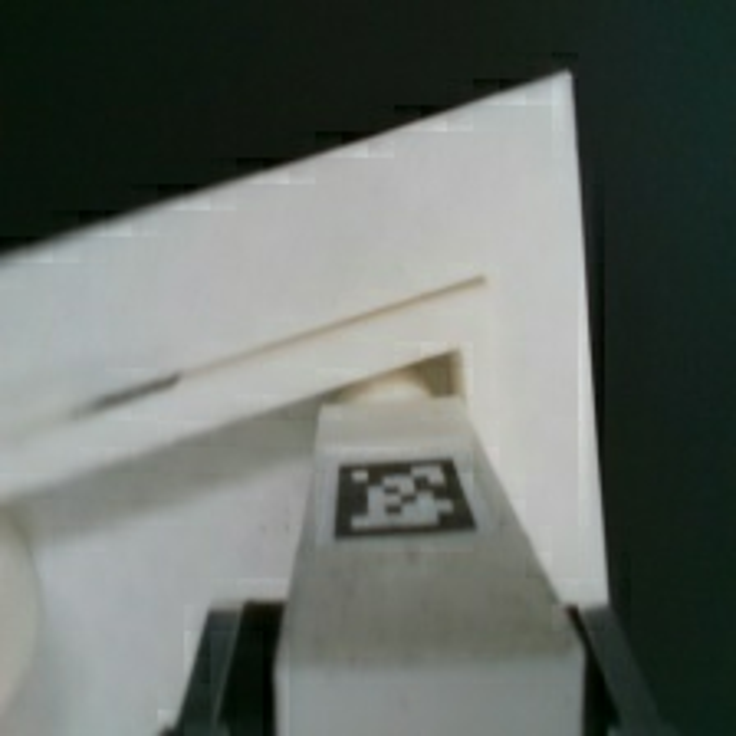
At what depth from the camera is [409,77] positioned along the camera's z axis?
131 mm

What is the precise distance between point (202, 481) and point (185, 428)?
0.104ft

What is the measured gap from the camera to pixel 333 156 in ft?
0.347

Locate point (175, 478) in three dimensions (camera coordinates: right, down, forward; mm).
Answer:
(-54, 18, 142)

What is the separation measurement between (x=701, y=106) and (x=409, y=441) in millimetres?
95

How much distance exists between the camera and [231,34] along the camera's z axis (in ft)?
0.430

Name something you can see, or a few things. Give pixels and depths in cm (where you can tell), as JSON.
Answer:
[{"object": "large white panel", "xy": [297, 330], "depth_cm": 11.0}, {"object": "leg", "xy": [402, 543]}]

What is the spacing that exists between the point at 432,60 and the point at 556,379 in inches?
2.17

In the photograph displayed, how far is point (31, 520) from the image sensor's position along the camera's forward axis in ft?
0.473

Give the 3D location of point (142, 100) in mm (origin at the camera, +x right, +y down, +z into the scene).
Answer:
(-59, -38, 133)

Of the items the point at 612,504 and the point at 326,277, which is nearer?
the point at 326,277

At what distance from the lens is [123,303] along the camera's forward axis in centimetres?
11.0

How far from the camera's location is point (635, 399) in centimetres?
13.9

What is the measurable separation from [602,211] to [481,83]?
3.6 centimetres

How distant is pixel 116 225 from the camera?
0.109 metres

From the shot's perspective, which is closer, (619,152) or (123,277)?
(123,277)

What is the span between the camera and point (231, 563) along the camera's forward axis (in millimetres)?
145
